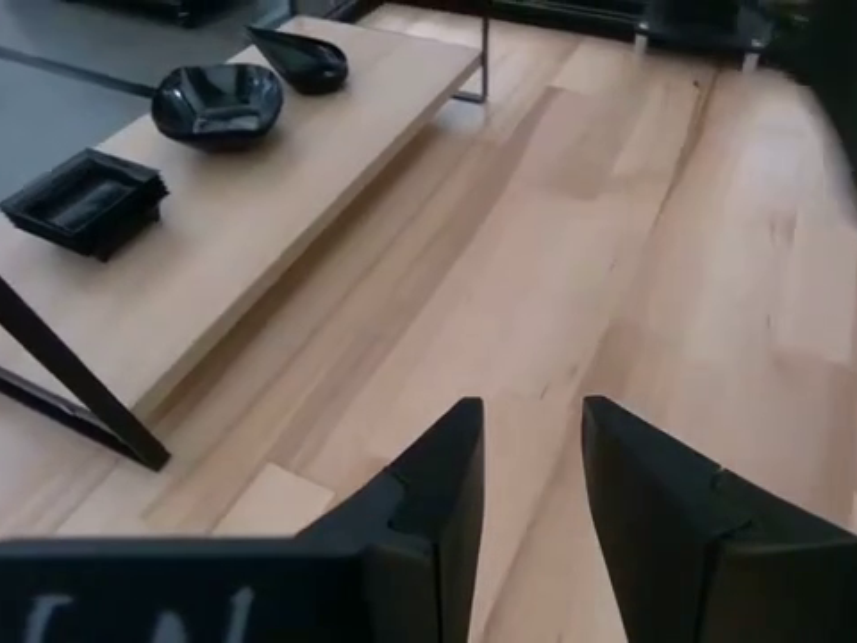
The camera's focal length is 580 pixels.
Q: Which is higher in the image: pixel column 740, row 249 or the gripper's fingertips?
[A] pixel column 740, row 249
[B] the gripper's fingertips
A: A
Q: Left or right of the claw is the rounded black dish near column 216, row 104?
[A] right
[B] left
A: B
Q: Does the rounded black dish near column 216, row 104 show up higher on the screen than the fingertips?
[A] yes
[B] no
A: A
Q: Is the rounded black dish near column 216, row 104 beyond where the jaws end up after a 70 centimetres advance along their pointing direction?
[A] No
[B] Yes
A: A
